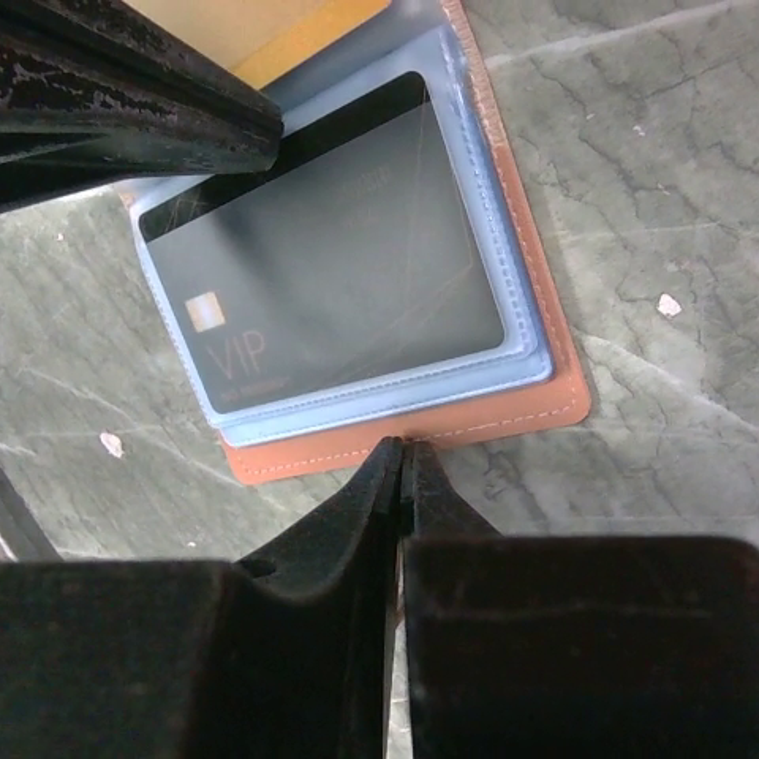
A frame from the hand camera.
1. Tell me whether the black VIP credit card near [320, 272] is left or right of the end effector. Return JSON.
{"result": "left"}
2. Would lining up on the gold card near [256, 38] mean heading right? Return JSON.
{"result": false}
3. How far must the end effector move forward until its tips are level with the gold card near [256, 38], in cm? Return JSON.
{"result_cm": 4.8}
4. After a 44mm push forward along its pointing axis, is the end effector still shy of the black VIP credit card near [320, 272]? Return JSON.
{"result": false}
